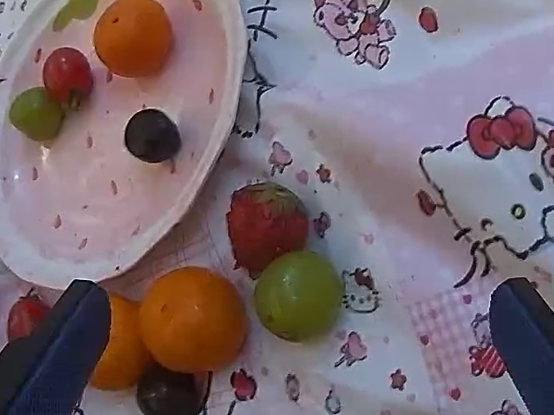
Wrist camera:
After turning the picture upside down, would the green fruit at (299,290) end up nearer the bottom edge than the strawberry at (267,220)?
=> No.
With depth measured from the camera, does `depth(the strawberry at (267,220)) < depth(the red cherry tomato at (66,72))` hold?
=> Yes.
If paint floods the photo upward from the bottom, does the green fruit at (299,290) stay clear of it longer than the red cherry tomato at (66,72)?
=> No.
